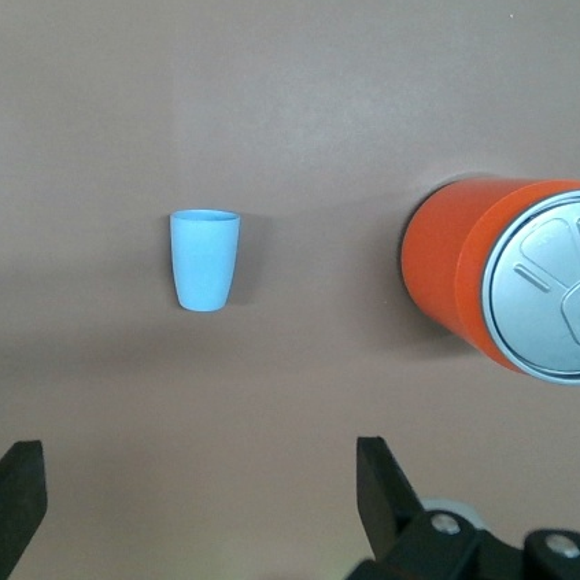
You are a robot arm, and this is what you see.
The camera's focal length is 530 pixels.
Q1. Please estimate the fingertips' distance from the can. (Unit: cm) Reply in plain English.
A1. Around 38.1 cm, I'd say.

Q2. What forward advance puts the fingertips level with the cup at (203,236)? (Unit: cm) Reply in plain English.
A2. 41.2 cm in the pointing direction.

